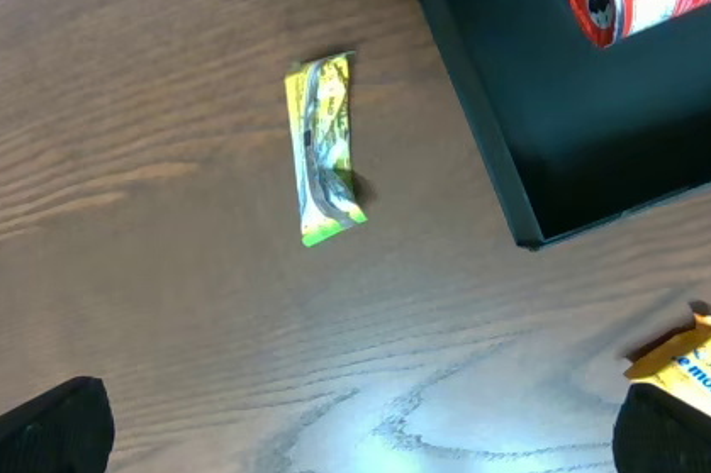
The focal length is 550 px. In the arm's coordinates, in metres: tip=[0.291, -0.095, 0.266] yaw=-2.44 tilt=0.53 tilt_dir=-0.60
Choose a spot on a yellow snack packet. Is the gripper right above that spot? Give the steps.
Yellow snack packet: pixel (691, 367)
Spot straight below the gripper: (421, 289)
Error right in the image: about 0.156 m
Error up in the image: about -0.040 m
Image right, in the arm's axes = (cos(yaw), sin(yaw)) = (cos(-2.44), sin(-2.44)) = (-0.764, -0.645)
Image up, in the arm's axes = (-sin(yaw), cos(yaw)) = (0.645, -0.764)
Move = error right * image right + error up * image up = 0.156 * (-0.764, -0.645) + (-0.040) * (0.645, -0.764) = (-0.145, -0.070) m
Target = tip + move = (0.291, -0.095) + (-0.145, -0.070) = (0.146, -0.165) m
Distance to move = sqrt((-0.145)^2 + (-0.070)^2) = 0.161 m
Lined up (within 0.02 m)? 0.161 >= 0.02, so no
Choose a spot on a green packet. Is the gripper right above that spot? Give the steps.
Green packet: pixel (318, 78)
Spot straight below the gripper: (421, 289)
Error right in the image: about -0.064 m
Error up in the image: about 0.133 m
Image right, in the arm's axes = (cos(yaw), sin(yaw)) = (cos(-2.44), sin(-2.44)) = (-0.764, -0.645)
Image up, in the arm's axes = (-sin(yaw), cos(yaw)) = (0.645, -0.764)
Move = error right * image right + error up * image up = -0.064 * (-0.764, -0.645) + 0.133 * (0.645, -0.764) = (0.135, -0.060) m
Target = tip + move = (0.291, -0.095) + (0.135, -0.060) = (0.426, -0.155) m
Distance to move = sqrt(0.135^2 + (-0.060)^2) = 0.148 m
Lined up (within 0.02 m)? 0.148 >= 0.02, so no
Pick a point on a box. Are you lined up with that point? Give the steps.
Box: pixel (616, 126)
Spot straight below the gripper: (421, 289)
Error right in the image: about 0.122 m
Error up in the image: about 0.105 m
Image right, in the arm's axes = (cos(yaw), sin(yaw)) = (cos(-2.44), sin(-2.44)) = (-0.764, -0.645)
Image up, in the arm's axes = (-sin(yaw), cos(yaw)) = (0.645, -0.764)
Move = error right * image right + error up * image up = 0.122 * (-0.764, -0.645) + 0.105 * (0.645, -0.764) = (-0.025, -0.159) m
Target = tip + move = (0.291, -0.095) + (-0.025, -0.159) = (0.266, -0.254) m
Distance to move = sqrt((-0.025)^2 + (-0.159)^2) = 0.161 m
Lined up (within 0.02 m)? 0.161 >= 0.02, so no
